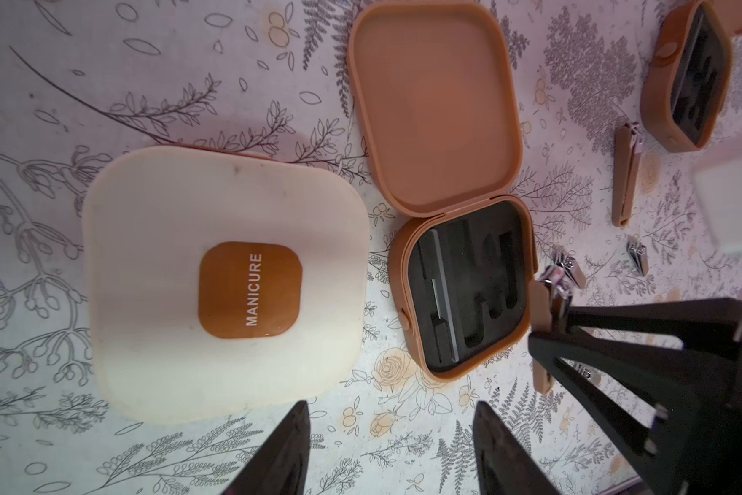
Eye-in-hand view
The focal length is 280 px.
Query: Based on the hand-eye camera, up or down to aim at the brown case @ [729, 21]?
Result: up
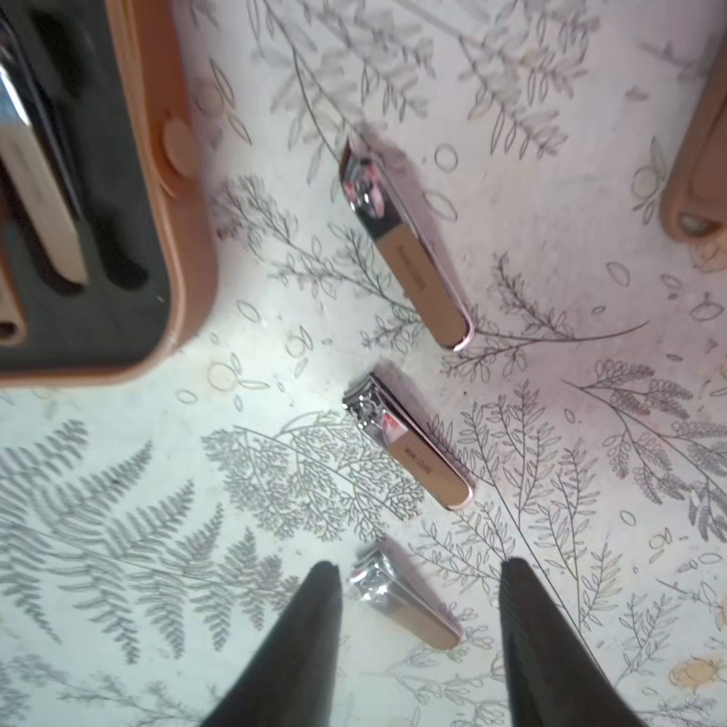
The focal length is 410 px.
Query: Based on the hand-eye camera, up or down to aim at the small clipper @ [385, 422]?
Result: up
